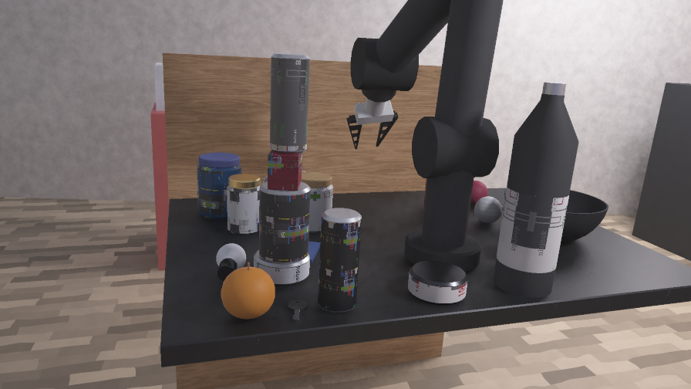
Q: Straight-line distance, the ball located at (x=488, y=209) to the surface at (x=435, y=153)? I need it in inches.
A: 13.1 inches
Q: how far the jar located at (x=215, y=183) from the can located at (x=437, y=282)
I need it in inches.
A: 19.4 inches
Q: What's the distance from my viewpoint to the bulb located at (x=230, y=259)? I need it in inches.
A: 29.7 inches
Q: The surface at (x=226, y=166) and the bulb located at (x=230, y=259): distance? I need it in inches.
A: 11.4 inches
